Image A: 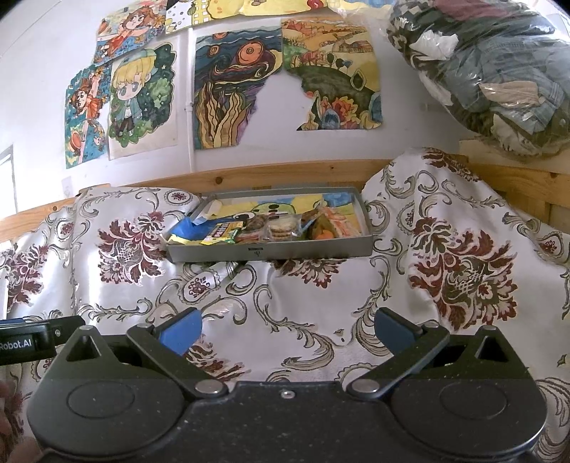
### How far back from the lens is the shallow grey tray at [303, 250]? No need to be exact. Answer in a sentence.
The distance between the lens and the shallow grey tray at [303, 250] is 0.41 meters.

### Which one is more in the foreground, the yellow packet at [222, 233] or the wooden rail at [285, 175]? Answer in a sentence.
Comparing how far the yellow packet at [222, 233] and the wooden rail at [285, 175] are from the camera, the nearer is the yellow packet.

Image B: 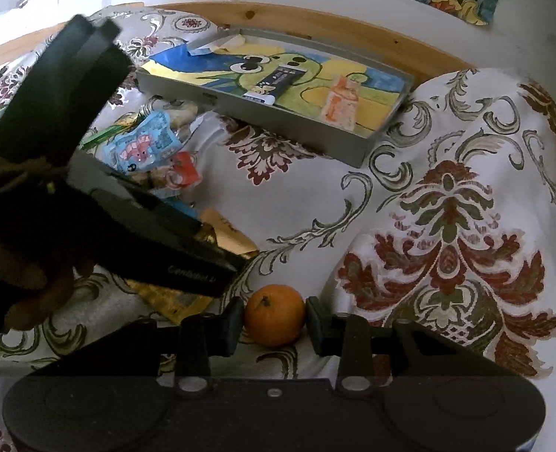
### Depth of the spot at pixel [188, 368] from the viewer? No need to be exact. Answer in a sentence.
The spot at pixel [188, 368] is at a depth of 0.06 meters.

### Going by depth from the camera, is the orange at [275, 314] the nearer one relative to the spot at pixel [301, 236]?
yes

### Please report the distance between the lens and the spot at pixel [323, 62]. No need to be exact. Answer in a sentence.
The spot at pixel [323, 62] has a depth from the camera of 0.41 meters.

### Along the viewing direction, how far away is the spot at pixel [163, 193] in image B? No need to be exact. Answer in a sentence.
The camera's distance to the spot at pixel [163, 193] in image B comes out to 0.25 meters.

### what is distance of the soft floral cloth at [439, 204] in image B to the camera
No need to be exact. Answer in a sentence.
The distance from the camera to the soft floral cloth at [439, 204] in image B is 0.16 meters.

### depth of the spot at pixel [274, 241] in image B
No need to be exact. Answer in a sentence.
The camera is separated from the spot at pixel [274, 241] in image B by 0.24 meters.

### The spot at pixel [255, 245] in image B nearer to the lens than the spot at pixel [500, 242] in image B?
no

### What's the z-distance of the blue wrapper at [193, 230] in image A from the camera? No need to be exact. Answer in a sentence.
The z-distance from the camera to the blue wrapper at [193, 230] in image A is 0.52 meters.

